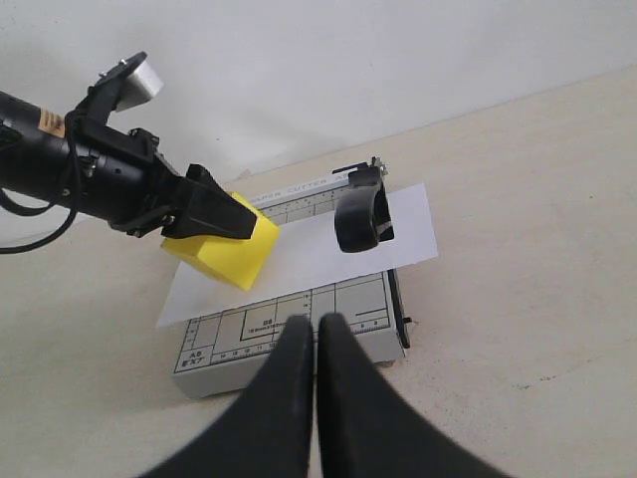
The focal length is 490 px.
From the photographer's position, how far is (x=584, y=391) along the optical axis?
11.93 inches

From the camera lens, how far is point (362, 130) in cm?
64.5

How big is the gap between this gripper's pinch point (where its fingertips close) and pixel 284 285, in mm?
300

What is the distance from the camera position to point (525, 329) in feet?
1.153

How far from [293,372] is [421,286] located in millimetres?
342

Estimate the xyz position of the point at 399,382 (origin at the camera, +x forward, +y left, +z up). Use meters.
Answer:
(0.350, -0.059, -0.117)

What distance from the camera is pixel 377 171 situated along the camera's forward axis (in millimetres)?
501

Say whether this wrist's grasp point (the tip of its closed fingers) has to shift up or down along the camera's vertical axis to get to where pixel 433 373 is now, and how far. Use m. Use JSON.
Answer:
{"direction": "down", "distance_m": 0.078}

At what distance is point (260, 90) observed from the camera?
61.6 cm

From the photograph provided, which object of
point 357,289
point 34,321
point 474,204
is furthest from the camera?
point 34,321

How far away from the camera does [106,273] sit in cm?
61.0

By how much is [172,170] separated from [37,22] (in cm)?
38.0

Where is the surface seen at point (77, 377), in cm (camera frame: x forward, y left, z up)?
(47.2, 22.8, -15.2)

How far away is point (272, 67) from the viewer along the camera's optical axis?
59.8 centimetres

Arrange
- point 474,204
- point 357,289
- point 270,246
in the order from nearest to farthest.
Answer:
point 357,289 < point 270,246 < point 474,204

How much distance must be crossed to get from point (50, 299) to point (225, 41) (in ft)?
1.239

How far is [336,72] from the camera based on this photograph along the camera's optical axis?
59.9cm

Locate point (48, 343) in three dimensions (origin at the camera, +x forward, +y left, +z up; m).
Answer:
(0.533, 0.289, -0.135)

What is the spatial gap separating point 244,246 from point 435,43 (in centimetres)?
34.9

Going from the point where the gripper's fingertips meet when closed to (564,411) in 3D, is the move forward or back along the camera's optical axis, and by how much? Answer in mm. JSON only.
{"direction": "forward", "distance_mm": 178}

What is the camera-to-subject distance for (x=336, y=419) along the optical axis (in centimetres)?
7.6

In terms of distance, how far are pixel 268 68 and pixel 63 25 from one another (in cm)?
24.1

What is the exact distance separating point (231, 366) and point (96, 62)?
1.422 ft

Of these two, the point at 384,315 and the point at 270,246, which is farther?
the point at 270,246

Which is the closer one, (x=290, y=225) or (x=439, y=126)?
(x=290, y=225)

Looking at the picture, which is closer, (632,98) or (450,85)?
(632,98)

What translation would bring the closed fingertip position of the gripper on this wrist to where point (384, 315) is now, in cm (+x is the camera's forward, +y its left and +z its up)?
(23.3, -4.9, -3.8)
